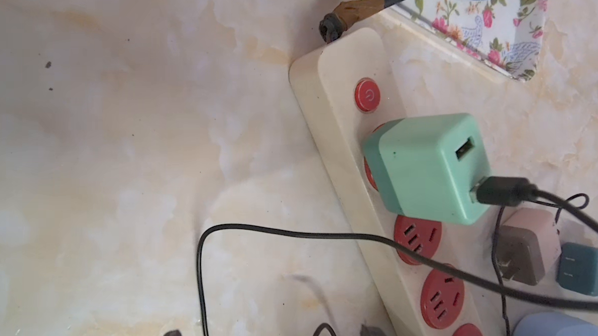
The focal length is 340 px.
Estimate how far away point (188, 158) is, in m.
0.167
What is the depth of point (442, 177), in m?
0.141
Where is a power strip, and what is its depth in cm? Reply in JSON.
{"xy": [326, 74], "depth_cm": 16.9}
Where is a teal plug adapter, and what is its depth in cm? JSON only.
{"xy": [427, 160], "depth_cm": 14.2}
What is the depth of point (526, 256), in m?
0.259
